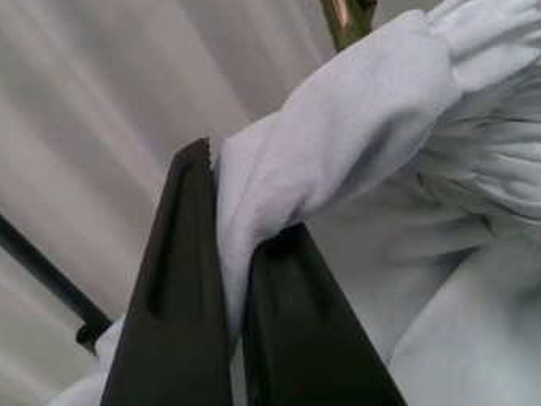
depth of the spot at pixel (85, 103): 96 cm
distance camera to the spot at pixel (238, 77): 110 cm
the spot at pixel (223, 15) distance from lens: 100 cm
